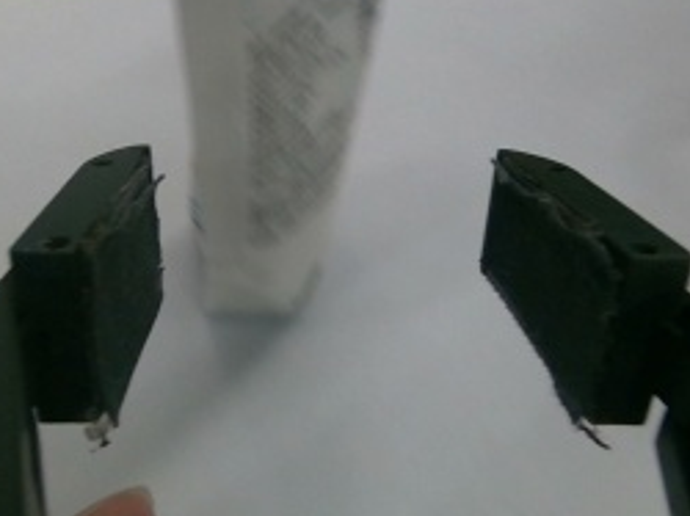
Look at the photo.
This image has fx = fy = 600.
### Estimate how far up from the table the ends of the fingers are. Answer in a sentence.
The drop is 99 mm.

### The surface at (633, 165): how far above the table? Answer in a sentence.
It's 0 mm up.

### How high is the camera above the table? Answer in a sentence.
It's 181 mm up.

